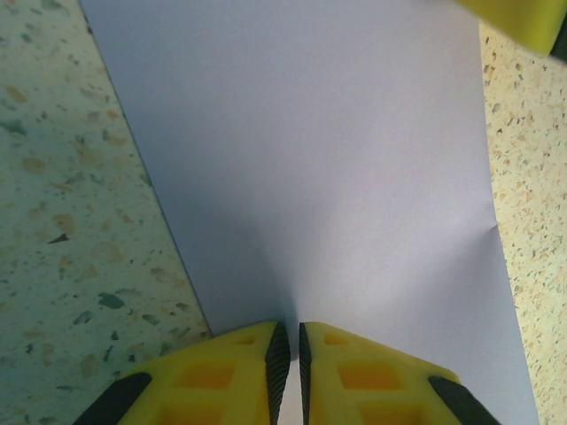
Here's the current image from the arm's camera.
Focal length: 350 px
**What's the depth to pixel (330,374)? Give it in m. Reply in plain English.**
The distance from the camera to pixel (330,374) is 0.063 m.

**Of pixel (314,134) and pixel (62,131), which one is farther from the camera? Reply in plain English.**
Measured from the camera, the farther of pixel (62,131) and pixel (314,134) is pixel (314,134).

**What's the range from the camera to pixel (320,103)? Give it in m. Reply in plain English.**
The distance between the camera and pixel (320,103) comes out to 0.081 m.

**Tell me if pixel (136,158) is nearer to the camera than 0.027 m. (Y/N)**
N.

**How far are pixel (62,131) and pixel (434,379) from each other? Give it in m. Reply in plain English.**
The straight-line distance between pixel (62,131) and pixel (434,379) is 0.079 m.

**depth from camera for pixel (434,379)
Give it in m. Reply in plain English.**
From the viewpoint of this photo, pixel (434,379) is 0.061 m away.

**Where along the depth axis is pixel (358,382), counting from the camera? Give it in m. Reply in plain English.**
From where the picture was taken, pixel (358,382) is about 0.071 m away.

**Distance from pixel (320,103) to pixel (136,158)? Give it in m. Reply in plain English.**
Pixel (136,158) and pixel (320,103) are 0.043 m apart.

